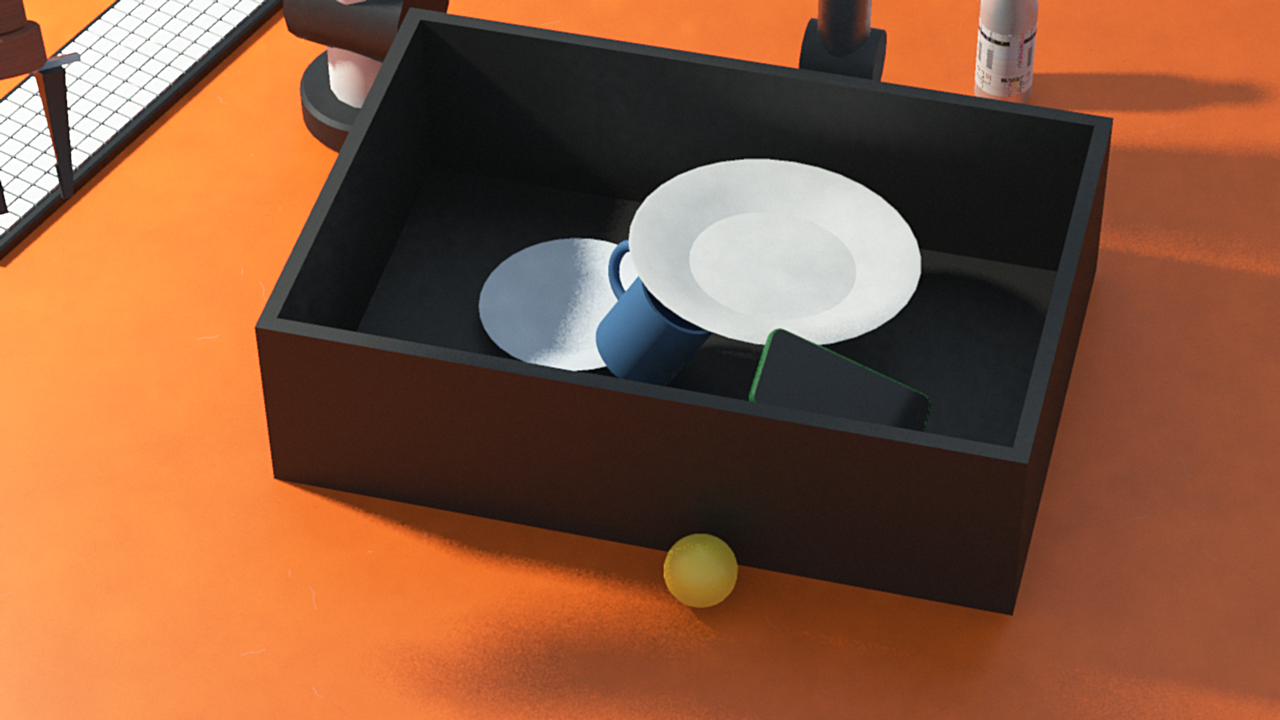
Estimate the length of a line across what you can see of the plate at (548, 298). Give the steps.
Actual size ≈ 10.8 cm
Edges: (483, 288), (610, 309)
Size in the image = √((610 − 483)² + (309 − 288)²) = 129 px
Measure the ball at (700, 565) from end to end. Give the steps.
Actual size ≈ 5.6 cm
Edges: (700, 534), (700, 607)
Size in the image = 607 − 534 = 73 px
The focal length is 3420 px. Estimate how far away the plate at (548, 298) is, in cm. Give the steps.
Distance = focal length × actual size ÷ size in the image = 3420 × 10.8 ÷ 129 = 286.3 cm
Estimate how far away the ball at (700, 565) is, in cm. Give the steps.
Distance = focal length × actual size ÷ size in the image = 3420 × 5.6 ÷ 73 = 262.4 cm
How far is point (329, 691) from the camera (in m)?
2.589
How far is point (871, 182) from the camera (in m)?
2.886
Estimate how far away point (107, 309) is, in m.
2.888
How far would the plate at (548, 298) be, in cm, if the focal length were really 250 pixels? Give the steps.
Distance = focal length × actual size ÷ size in the image = 250 × 10.8 ÷ 129 = 20.9 cm
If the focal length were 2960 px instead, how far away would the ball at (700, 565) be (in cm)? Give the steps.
Distance = focal length × actual size ÷ size in the image = 2960 × 5.6 ÷ 73 = 227.1 cm
